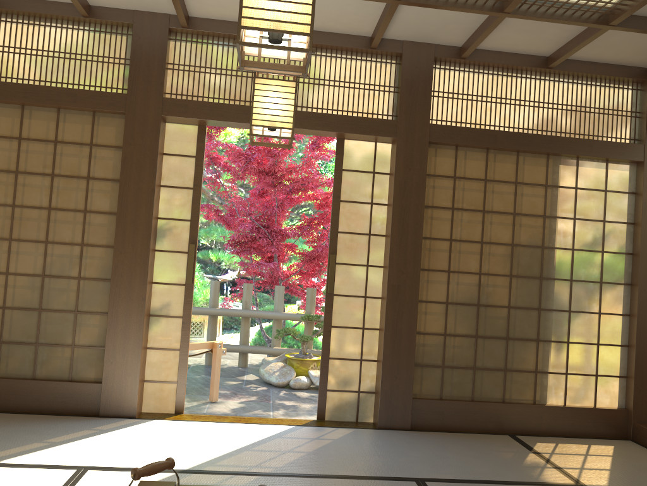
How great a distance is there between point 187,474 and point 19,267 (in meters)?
2.11

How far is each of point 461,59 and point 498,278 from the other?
175 cm

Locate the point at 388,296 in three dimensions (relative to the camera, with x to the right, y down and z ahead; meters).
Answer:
(0.50, 0.41, 4.29)

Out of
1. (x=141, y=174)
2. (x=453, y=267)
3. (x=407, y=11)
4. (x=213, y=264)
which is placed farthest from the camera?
(x=213, y=264)

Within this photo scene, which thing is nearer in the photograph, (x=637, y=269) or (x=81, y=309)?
(x=81, y=309)

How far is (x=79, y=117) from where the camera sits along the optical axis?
13.8 feet

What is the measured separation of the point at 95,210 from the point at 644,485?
4114 mm

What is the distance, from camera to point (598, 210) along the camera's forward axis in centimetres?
458

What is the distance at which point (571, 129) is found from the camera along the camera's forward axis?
4.58 metres

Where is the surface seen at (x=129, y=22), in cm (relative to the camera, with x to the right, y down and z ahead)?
(-145, -164, 417)

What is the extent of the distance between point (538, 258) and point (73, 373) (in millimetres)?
3685

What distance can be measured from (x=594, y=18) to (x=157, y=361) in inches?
154

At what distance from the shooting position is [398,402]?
14.0ft

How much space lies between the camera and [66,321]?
4134 millimetres

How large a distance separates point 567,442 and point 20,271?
4.27 meters

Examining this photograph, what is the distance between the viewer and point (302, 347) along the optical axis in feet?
20.9

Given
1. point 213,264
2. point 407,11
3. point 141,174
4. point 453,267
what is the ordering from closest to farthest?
point 407,11 → point 141,174 → point 453,267 → point 213,264

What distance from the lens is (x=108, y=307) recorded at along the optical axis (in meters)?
4.08

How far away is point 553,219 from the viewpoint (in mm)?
4540

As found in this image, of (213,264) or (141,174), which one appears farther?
(213,264)

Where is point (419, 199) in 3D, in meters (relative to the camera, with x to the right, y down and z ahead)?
(0.74, -0.34, 4.34)

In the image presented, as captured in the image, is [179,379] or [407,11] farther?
[179,379]

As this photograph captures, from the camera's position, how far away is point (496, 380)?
4444mm
